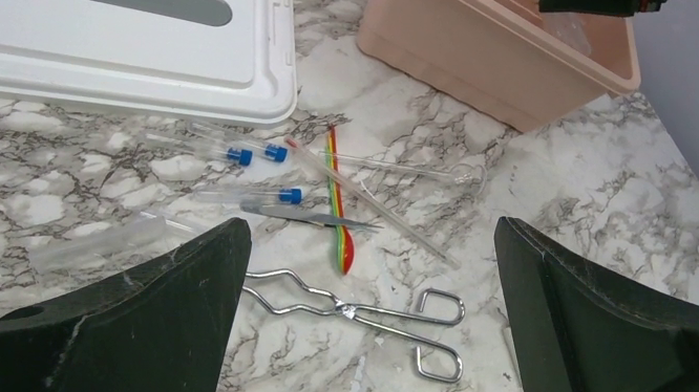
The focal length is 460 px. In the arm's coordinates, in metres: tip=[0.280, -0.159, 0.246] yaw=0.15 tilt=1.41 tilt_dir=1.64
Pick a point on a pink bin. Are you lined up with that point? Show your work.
Pink bin: at (462, 35)
Spot straight below the gripper: (245, 340)
Gap right in the picture ≈ 0.139 m
Gap up in the picture ≈ 0.267 m
Picture right, in the arm's axes = (cos(yaw), sin(yaw)) = (cos(0.15), sin(0.15)) = (0.989, 0.149)
Picture up, in the arm's axes = (-sin(yaw), cos(yaw)) = (-0.149, 0.989)
Move = gap right * picture right + gap up * picture up = 0.139 * (0.989, 0.149) + 0.267 * (-0.149, 0.989) = (0.098, 0.285) m
New position = tip + move = (0.280, -0.159) + (0.098, 0.285) = (0.378, 0.126) m
Distance to move = sqrt(0.098^2 + 0.285^2) = 0.301 m
Lined up (within 0.02 m)? 0.301 >= 0.02, so no
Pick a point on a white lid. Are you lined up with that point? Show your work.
White lid: at (122, 11)
Spot straight below the gripper: (245, 340)
Gap right in the picture ≈ -0.143 m
Gap up in the picture ≈ 0.247 m
Picture right, in the arm's axes = (cos(yaw), sin(yaw)) = (cos(0.15), sin(0.15)) = (0.989, 0.149)
Picture up, in the arm's axes = (-sin(yaw), cos(yaw)) = (-0.149, 0.989)
Move = gap right * picture right + gap up * picture up = -0.143 * (0.989, 0.149) + 0.247 * (-0.149, 0.989) = (-0.178, 0.223) m
New position = tip + move = (0.280, -0.159) + (-0.178, 0.223) = (0.102, 0.064) m
Distance to move = sqrt((-0.178)^2 + 0.223^2) = 0.285 m
Lined up (within 0.02 m)? 0.285 >= 0.02, so no
